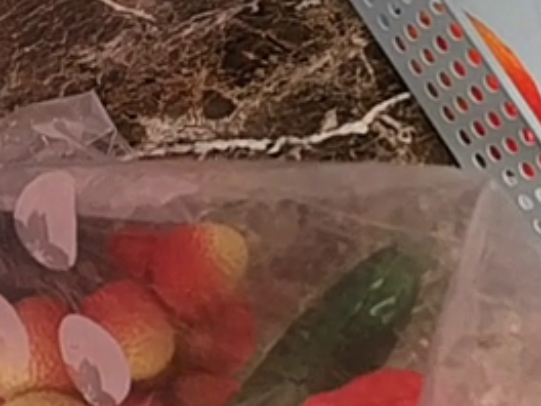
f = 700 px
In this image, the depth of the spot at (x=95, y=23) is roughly 13 inches.
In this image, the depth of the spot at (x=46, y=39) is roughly 13 inches.
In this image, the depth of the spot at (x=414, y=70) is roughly 14 inches.
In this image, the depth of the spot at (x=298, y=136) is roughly 14 inches.
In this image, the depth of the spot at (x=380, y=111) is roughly 15 inches.
